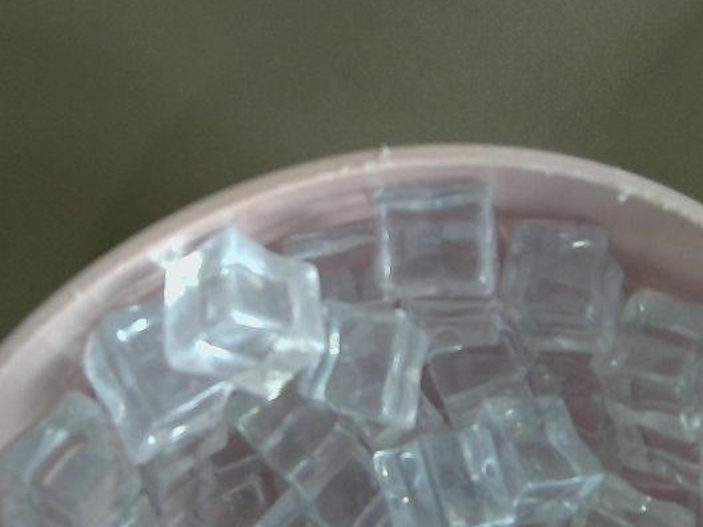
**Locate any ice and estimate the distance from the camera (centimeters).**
<242, 306>, 11.6cm

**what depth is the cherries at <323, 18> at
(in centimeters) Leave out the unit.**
not in frame

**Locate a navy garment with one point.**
navy garment not visible

